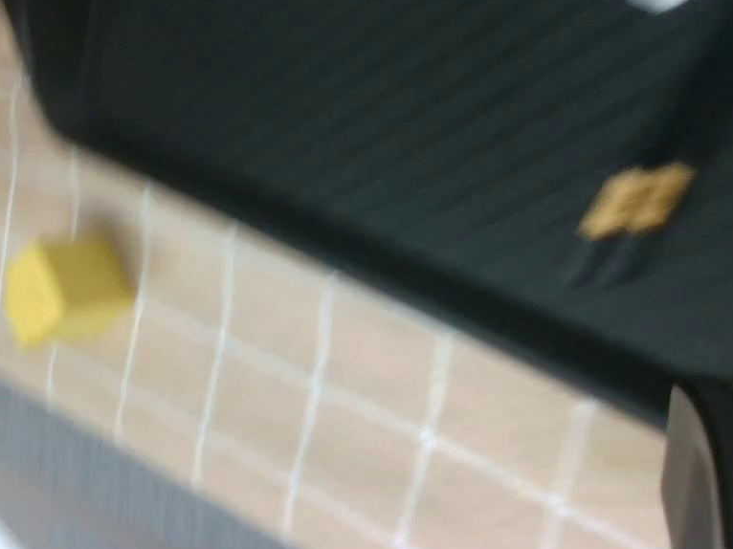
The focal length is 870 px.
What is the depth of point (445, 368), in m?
0.296
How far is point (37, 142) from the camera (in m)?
0.426
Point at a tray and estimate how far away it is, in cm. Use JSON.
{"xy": [422, 66], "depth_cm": 29.4}
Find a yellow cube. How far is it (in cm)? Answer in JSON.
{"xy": [62, 288], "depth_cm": 37.5}
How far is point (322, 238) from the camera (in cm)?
32.4
